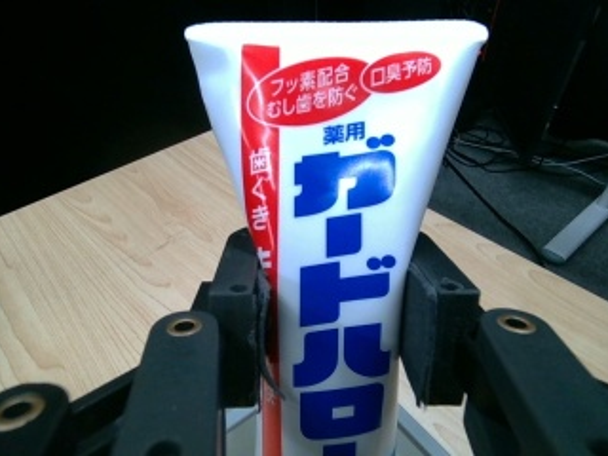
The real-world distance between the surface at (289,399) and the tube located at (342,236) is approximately 36 mm.
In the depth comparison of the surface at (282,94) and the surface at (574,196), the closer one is the surface at (282,94).
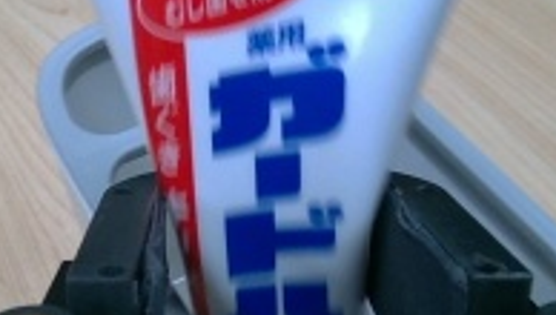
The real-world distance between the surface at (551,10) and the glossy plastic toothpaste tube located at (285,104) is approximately 330 mm.
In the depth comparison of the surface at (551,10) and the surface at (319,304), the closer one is the surface at (319,304).
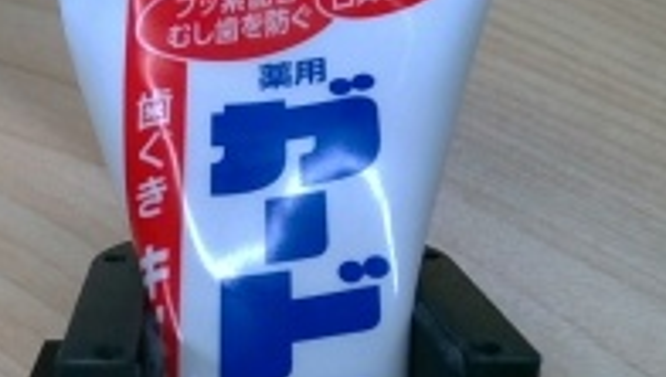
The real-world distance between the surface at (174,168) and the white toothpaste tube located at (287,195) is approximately 12 mm.
